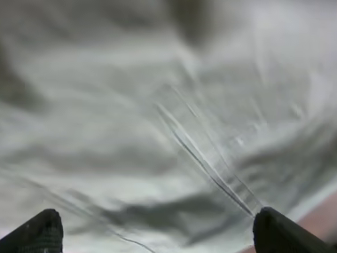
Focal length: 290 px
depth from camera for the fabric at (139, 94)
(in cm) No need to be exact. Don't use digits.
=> fifteen centimetres
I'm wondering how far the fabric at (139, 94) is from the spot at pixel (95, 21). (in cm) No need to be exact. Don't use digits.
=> four centimetres
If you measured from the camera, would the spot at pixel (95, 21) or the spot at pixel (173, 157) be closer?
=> the spot at pixel (95, 21)
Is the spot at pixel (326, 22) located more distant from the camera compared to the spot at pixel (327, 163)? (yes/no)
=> no
